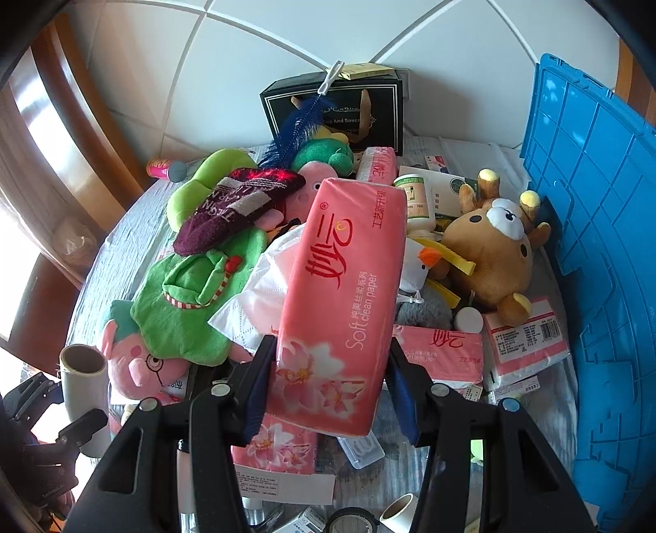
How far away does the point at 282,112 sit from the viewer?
43.6cm

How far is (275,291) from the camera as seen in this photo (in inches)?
5.99

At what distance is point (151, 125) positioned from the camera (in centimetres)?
55.6

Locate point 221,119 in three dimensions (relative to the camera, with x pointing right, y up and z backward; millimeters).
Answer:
(-301, 451, -567)

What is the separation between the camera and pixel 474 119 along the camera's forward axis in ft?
1.52

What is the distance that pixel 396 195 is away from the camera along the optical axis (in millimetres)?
117

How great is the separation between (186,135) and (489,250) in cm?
83.3

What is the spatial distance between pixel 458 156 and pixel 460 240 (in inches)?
14.13

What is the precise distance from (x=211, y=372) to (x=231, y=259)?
0.489 feet

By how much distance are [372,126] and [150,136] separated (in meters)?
0.72

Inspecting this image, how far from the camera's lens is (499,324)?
234 mm

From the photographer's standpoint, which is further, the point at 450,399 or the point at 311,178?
the point at 311,178

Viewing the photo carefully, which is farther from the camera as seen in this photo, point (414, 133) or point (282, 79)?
point (414, 133)

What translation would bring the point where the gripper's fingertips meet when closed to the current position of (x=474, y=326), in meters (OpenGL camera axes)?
(0.158, -0.016, -0.106)

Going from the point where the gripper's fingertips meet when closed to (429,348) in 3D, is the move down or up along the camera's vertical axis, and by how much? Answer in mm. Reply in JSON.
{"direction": "down", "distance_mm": 25}

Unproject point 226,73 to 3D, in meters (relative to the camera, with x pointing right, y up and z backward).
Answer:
(-0.254, 0.517, -0.441)

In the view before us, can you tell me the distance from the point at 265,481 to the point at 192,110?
0.84 meters

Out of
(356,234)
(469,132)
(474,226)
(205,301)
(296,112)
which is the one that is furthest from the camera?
(469,132)

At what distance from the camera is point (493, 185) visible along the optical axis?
0.896 ft

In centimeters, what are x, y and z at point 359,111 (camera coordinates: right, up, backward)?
(6.3, 32.7, -41.5)

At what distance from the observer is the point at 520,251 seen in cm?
21.6

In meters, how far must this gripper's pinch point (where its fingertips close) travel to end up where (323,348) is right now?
0.03

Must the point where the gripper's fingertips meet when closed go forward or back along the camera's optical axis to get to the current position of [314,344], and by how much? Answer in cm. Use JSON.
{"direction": "back", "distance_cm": 3.2}

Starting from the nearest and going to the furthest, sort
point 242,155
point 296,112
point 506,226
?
point 506,226
point 296,112
point 242,155

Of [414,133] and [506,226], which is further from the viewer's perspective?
[414,133]

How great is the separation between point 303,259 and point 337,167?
0.955ft

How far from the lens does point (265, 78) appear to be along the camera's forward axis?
46.0 cm
